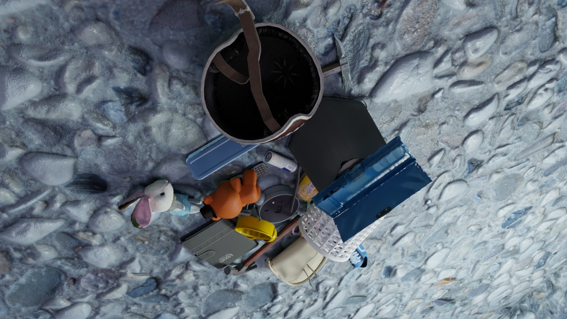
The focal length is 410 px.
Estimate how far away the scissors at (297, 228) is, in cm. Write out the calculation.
Edges: (310, 201), (295, 235)
Physical size across the view: about 11.9 cm
Size in the image = sqrt((310 - 295)^2 + (235 - 201)^2) = 37 px
Depth = focal length * physical size / size in the image = 410 * 11.9 / 37 = 131.9 cm
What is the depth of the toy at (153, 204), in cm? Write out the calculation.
Edges: (131, 219), (202, 202)
Physical size across the view: about 18.4 cm
Size in the image = sqrt((202 - 131)^2 + (219 - 202)^2) = 73 px
Depth = focal length * physical size / size in the image = 410 * 18.4 / 73 = 103.3 cm
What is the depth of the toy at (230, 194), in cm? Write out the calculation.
Edges: (202, 216), (257, 175)
Physical size across the view: about 17.9 cm
Size in the image = sqrt((257 - 202)^2 + (216 - 175)^2) = 69 px
Depth = focal length * physical size / size in the image = 410 * 17.9 / 69 = 106.4 cm
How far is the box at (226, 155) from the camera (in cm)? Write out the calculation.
Edges: (198, 180), (256, 144)
Physical size across the view: about 16.9 cm
Size in the image = sqrt((256 - 198)^2 + (180 - 144)^2) = 68 px
Depth = focal length * physical size / size in the image = 410 * 16.9 / 68 = 101.9 cm
